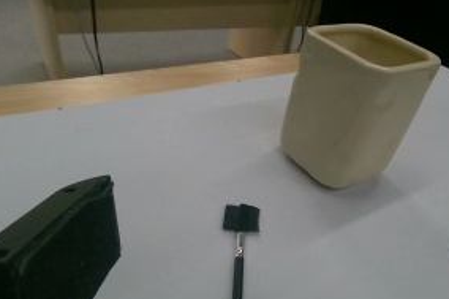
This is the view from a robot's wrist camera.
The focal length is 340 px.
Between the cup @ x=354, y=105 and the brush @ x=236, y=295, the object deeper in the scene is the cup.
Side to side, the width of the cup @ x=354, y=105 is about ten centimetres.
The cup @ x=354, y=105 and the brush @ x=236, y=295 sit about fifteen centimetres from each other.
